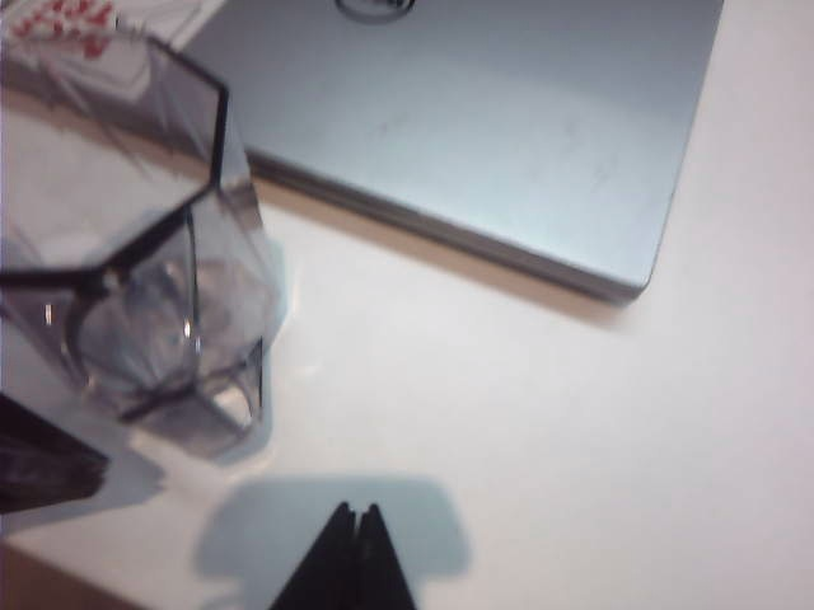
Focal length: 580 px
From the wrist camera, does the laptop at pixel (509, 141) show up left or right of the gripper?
It's right for the laptop at pixel (509, 141).
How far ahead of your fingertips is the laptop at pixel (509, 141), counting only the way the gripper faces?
184 millimetres from the fingertips.
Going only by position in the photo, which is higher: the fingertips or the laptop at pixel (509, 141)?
The laptop at pixel (509, 141) is higher in the photo.
